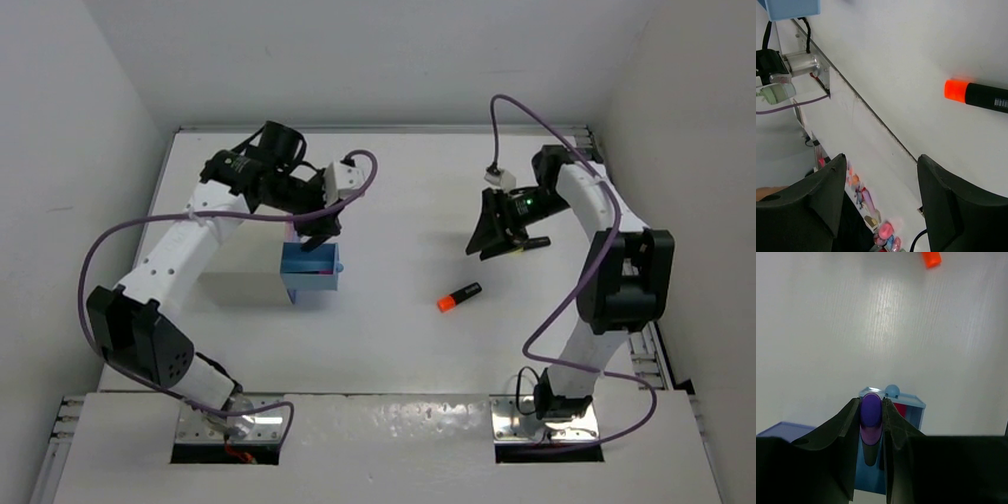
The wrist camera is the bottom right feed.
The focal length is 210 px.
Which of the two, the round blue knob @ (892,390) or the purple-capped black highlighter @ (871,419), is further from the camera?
the round blue knob
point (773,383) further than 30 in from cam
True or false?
false
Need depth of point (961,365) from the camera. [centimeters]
37 cm
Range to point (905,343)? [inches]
15 in
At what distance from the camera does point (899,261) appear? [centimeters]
36 cm
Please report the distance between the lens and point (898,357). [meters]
0.37 m
